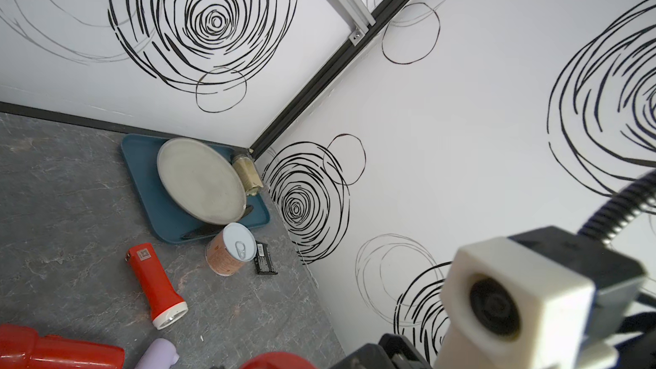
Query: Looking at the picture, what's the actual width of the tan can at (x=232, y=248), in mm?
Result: I'd estimate 95 millimetres.
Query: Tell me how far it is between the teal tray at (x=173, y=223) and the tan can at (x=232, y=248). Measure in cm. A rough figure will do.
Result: The distance is about 12 centimetres.
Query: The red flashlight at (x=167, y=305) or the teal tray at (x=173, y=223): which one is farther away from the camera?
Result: That would be the teal tray.
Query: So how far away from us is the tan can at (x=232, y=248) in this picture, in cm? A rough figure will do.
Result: Around 50 centimetres.
